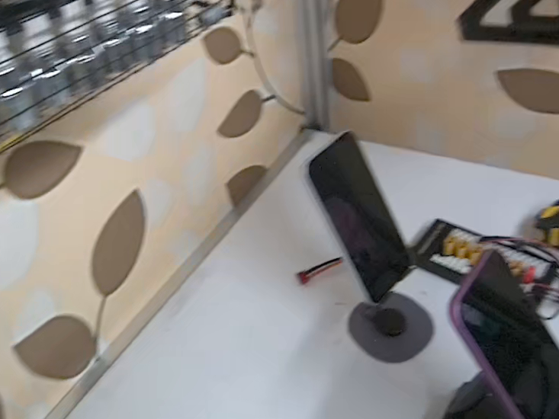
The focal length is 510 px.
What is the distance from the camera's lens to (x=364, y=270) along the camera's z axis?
18.74 inches

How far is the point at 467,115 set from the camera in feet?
2.536

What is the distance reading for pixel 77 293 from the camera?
53.3 cm

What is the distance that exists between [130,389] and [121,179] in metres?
0.210

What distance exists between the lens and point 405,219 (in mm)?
660

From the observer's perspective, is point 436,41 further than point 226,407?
Yes

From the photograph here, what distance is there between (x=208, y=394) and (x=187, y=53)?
360 millimetres

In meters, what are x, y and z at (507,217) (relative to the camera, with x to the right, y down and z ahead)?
(0.276, 0.010, 0.640)

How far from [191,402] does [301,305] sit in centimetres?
15.7

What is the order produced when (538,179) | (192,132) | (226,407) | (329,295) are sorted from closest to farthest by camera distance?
(226,407) → (329,295) → (192,132) → (538,179)

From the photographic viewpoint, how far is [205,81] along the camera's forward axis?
64.0cm

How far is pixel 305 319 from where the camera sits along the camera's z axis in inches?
22.12

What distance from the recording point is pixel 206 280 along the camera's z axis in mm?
625

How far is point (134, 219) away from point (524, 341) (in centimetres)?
41.0

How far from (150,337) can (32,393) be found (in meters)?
0.130

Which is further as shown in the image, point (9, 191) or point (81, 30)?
point (9, 191)

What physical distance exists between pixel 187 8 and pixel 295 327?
1.097ft

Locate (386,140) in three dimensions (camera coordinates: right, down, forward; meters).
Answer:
(0.176, -0.107, 0.871)

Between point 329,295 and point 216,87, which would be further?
point 216,87

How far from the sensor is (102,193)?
21.02 inches

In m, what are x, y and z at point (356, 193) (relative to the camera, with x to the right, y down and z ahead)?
(0.069, -0.014, 0.476)

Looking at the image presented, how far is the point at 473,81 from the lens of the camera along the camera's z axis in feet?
2.431

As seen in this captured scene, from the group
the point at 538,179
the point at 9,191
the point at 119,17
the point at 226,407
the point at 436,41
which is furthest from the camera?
the point at 436,41
